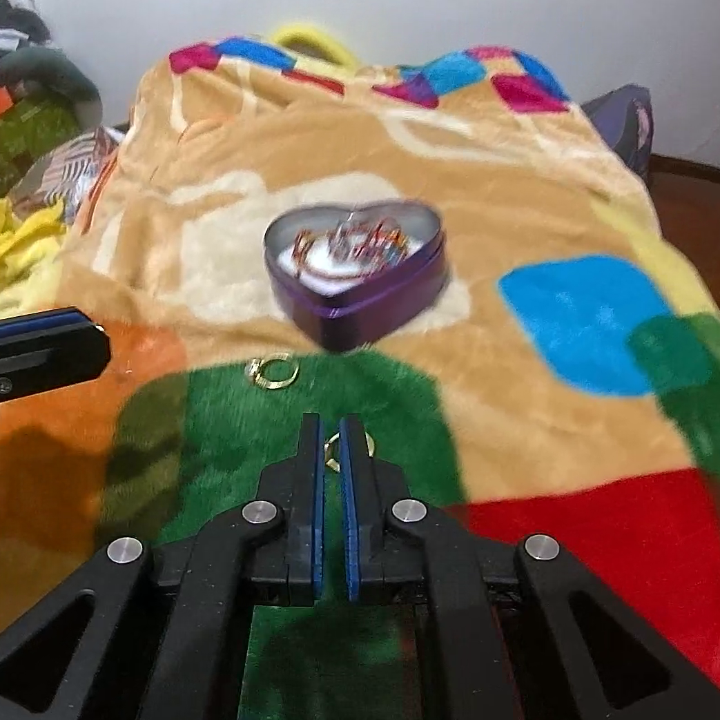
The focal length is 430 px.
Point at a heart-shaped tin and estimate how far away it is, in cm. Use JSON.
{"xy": [349, 316], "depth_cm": 18.9}
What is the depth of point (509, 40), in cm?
109.1
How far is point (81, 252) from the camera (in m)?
0.310
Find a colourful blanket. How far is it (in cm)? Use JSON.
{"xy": [576, 391], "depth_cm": 15.8}
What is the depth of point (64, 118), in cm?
143.1
